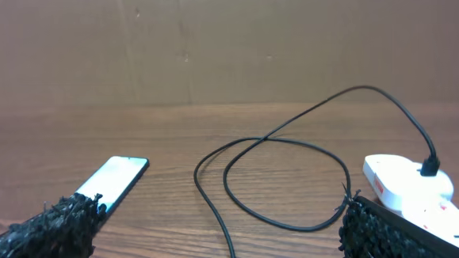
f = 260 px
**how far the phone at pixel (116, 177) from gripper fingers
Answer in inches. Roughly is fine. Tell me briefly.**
14 inches away.

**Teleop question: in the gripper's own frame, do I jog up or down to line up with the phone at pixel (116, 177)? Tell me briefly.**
You'd move down.

